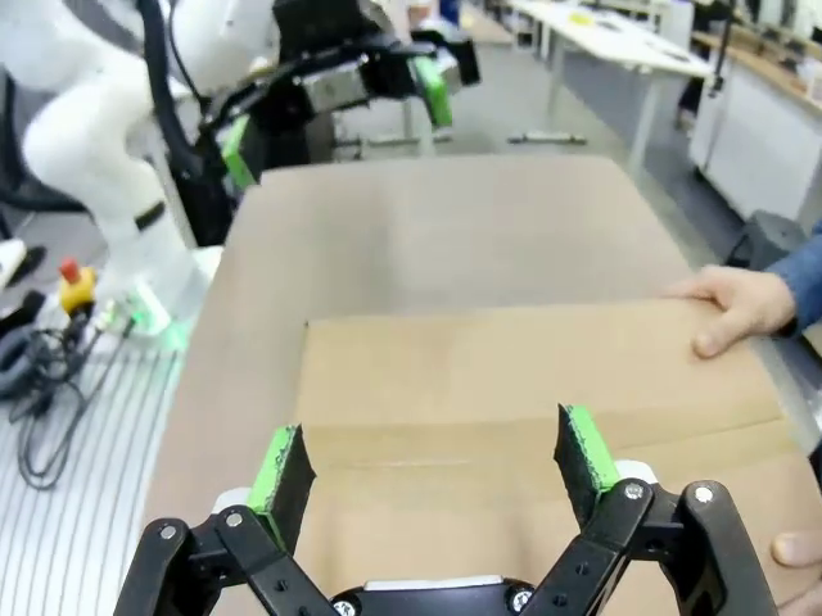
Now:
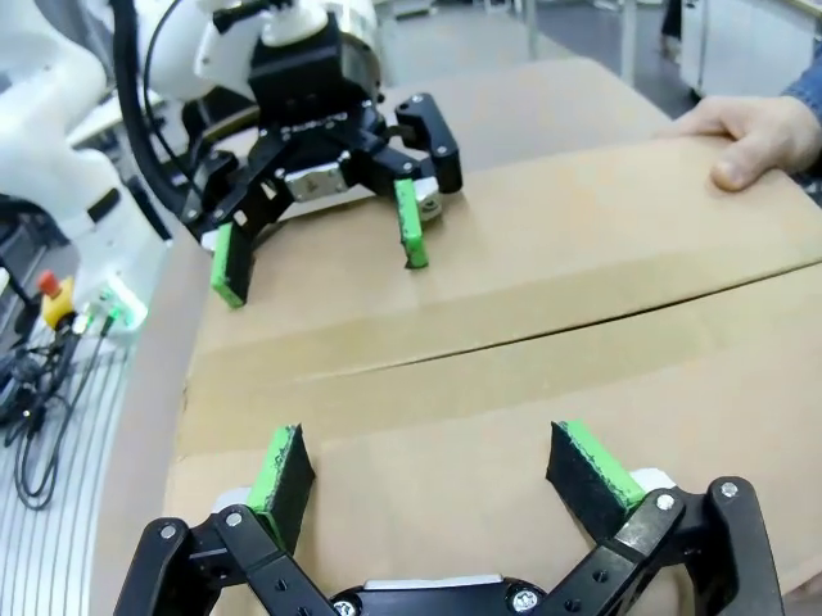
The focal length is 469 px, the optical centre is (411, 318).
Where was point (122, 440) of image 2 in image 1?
[166, 459]
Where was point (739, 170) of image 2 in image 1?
[715, 343]
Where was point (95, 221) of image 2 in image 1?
[139, 231]
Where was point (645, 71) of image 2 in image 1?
[656, 141]
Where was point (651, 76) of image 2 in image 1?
[661, 146]
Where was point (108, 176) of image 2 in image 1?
[156, 188]
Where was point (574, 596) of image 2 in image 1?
on the gripper
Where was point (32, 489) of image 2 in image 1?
[36, 469]
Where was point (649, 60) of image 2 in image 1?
[662, 131]
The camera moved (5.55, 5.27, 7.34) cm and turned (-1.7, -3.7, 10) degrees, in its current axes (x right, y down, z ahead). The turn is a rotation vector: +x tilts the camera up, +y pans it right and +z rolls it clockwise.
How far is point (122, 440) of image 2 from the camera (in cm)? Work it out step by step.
Match in image 1: (166, 459)
Lens distortion: too large to triangulate
Depth by eye ≈ 31.1 cm
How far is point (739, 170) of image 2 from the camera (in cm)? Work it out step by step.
Match in image 1: (715, 343)
Lens distortion: too large to triangulate
Depth by eye ≈ 20.6 cm
